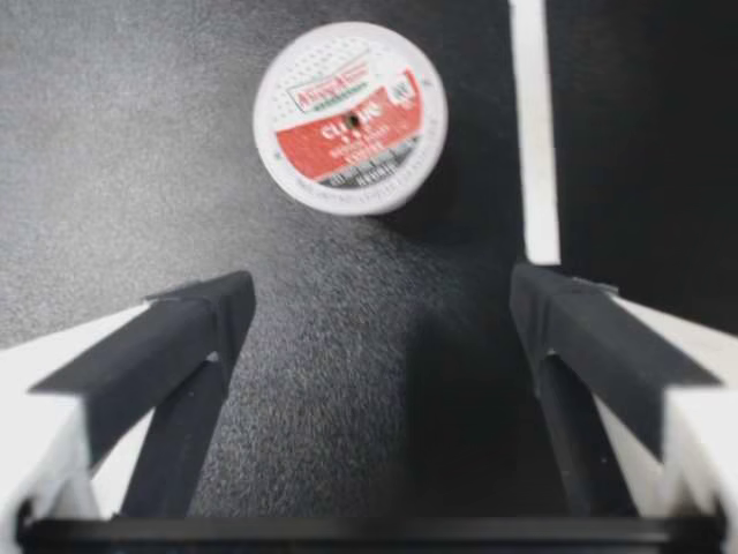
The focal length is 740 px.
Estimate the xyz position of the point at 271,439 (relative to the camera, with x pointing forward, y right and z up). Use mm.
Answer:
(219, -28, -45)

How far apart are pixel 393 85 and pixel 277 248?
2.53 inches

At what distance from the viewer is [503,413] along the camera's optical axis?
0.690 ft

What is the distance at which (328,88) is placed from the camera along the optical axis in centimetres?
18.7

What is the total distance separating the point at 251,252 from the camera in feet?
0.734

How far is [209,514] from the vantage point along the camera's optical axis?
0.717 feet

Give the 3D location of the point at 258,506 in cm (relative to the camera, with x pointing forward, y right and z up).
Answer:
(21.8, -3.2, -6.5)

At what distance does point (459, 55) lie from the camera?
8.69 inches

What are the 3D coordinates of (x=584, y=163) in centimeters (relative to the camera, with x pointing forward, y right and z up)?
(21.3, 6.3, 3.6)

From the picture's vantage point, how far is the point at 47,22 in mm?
239

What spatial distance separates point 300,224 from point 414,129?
2.18 inches

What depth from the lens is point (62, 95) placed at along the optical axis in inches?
9.32

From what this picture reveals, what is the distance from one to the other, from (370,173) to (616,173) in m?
0.076

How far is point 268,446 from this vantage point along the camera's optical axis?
0.219m

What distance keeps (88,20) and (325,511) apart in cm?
17.3

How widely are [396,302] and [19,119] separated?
5.38 inches

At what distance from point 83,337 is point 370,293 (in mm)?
136

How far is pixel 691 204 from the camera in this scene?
208 mm
